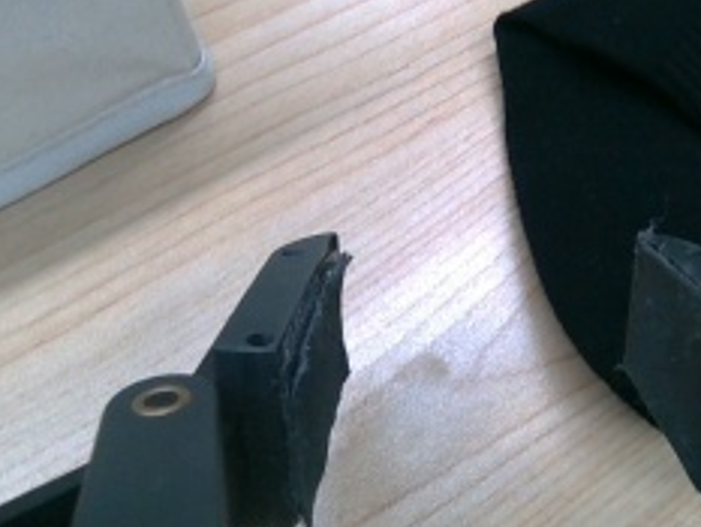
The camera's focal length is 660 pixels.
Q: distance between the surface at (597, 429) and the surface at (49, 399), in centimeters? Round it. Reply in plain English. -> approx 11 cm
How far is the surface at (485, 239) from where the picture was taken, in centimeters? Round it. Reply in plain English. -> Its depth is about 15 cm.
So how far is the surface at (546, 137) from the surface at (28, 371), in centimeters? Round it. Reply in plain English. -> approx 13 cm
